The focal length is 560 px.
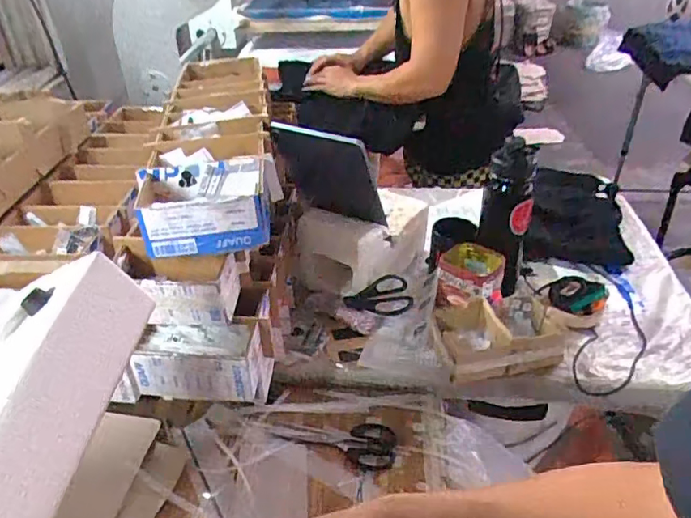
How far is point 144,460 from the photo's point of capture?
747 millimetres

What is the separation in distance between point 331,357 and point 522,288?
38.2 centimetres

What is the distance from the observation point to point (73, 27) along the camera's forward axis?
1328mm

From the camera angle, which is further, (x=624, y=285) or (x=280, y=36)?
(x=280, y=36)

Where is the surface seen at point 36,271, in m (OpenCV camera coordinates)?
(-0.417, 0.017, 0.726)

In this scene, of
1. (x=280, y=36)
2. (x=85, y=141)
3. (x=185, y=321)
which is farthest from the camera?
(x=280, y=36)

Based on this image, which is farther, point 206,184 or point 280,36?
point 280,36

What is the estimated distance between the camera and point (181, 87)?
1.044 meters

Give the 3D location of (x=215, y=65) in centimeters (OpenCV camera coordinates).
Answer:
(-27.9, -41.5, 118.0)

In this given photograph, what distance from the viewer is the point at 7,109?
0.913 metres

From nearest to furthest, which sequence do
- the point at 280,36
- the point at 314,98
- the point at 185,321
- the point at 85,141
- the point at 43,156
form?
the point at 185,321 < the point at 43,156 < the point at 85,141 < the point at 314,98 < the point at 280,36

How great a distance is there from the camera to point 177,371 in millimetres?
673

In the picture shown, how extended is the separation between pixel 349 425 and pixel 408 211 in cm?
41.8

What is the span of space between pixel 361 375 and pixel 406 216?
32.3 centimetres

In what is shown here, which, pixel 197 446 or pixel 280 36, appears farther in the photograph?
pixel 280 36

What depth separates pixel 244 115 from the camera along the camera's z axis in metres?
0.856

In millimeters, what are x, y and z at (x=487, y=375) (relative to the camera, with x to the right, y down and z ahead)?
(206, 171, 827)

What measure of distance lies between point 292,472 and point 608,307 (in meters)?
0.576

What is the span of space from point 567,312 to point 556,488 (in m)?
0.534

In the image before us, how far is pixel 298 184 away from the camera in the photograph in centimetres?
99.6

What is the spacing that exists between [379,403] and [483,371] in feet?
0.522

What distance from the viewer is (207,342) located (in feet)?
2.295

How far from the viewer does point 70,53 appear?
1.370 meters
